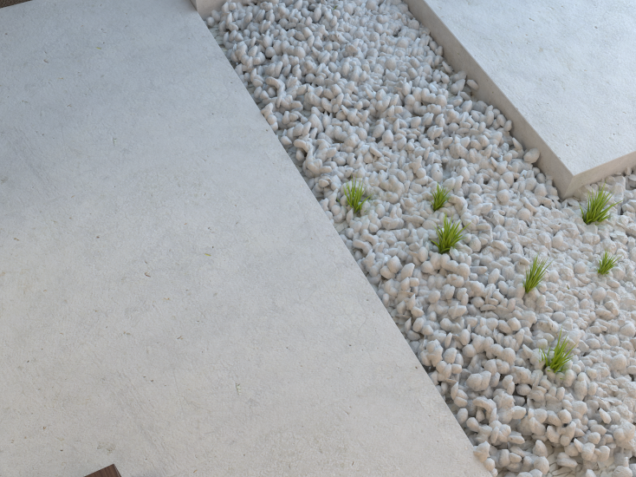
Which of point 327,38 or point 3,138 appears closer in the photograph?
point 3,138

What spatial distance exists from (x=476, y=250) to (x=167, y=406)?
3.16 feet

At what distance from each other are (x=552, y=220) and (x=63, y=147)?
4.80 feet

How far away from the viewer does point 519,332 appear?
1.98 metres

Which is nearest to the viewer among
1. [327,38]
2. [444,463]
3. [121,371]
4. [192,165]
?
[444,463]

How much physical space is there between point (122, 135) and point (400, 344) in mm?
1074

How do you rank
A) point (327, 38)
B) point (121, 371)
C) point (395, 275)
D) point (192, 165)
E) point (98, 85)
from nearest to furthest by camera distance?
point (121, 371), point (395, 275), point (192, 165), point (98, 85), point (327, 38)

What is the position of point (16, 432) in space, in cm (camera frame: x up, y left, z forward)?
(-46, 71, 180)

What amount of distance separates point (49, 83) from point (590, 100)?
171cm

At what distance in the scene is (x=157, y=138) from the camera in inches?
93.9

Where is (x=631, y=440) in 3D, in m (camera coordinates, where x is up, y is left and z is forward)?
(-0.50, -0.78, 1.84)

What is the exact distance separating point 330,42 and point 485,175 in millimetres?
740

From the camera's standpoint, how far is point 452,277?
2.09 meters

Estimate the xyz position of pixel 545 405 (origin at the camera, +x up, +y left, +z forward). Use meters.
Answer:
(-0.43, -0.58, 1.91)

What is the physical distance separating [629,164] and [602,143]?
12cm

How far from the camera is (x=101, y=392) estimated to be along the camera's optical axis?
73.7 inches

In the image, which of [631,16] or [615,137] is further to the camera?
[631,16]

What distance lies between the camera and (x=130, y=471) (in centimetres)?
175

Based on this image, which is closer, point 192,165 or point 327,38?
point 192,165

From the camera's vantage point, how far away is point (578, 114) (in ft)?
7.95

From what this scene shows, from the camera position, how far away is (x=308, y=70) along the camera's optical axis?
8.52 feet

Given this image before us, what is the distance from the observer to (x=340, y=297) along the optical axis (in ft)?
6.76

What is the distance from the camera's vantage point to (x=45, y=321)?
1.99 m
